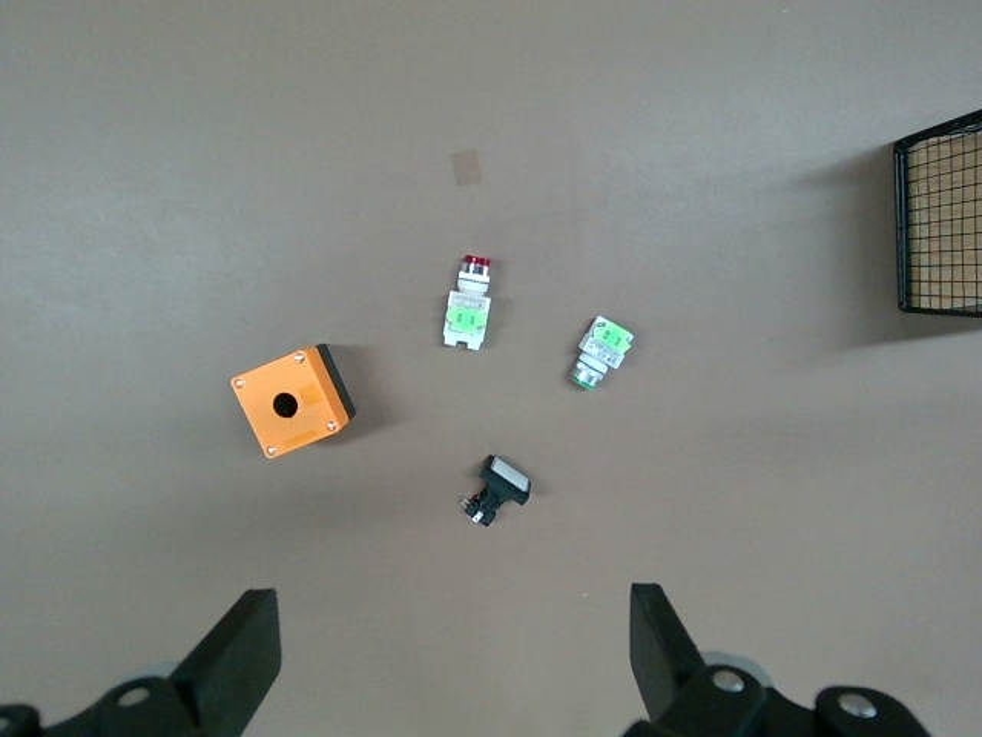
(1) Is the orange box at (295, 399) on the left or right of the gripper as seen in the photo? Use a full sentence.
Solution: From the hand's current position, the orange box at (295, 399) is to the left.
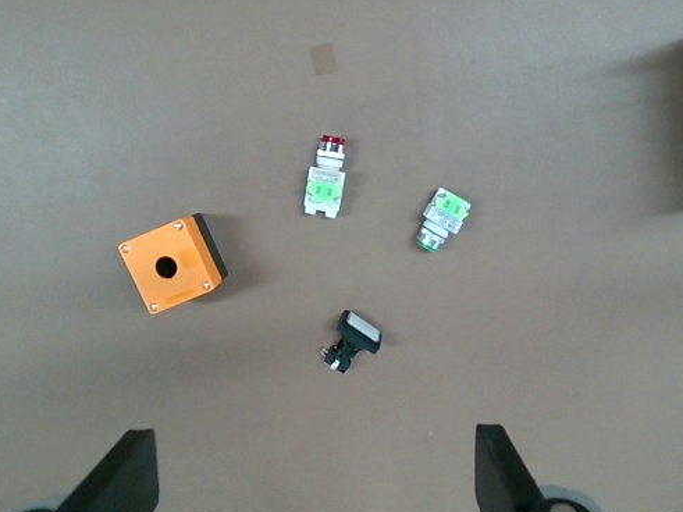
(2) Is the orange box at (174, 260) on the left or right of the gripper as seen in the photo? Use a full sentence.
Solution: From the hand's current position, the orange box at (174, 260) is to the left.
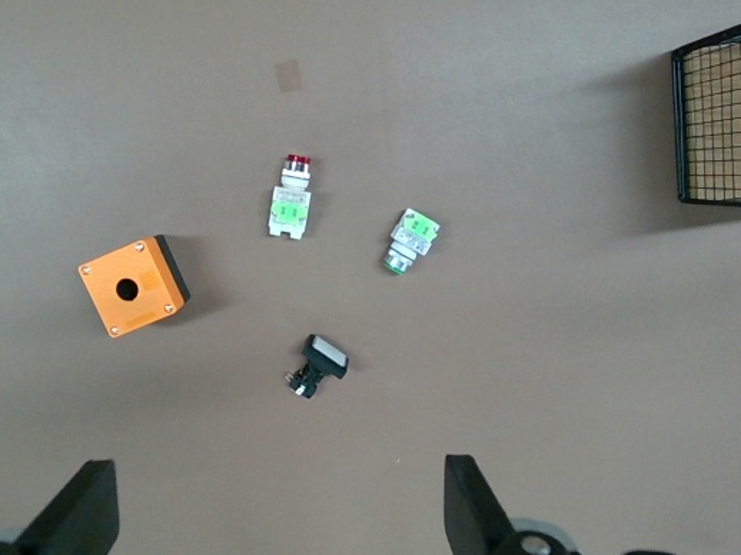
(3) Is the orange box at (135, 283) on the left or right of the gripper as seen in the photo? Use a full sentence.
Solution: From the hand's current position, the orange box at (135, 283) is to the left.
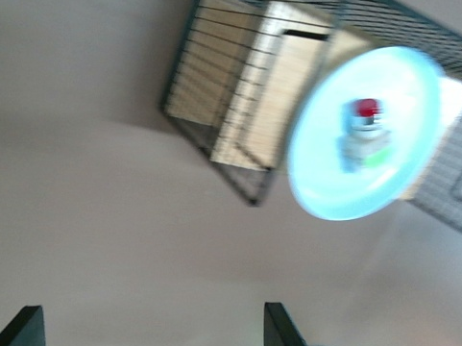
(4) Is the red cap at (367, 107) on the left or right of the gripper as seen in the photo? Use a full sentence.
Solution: From the hand's current position, the red cap at (367, 107) is to the right.
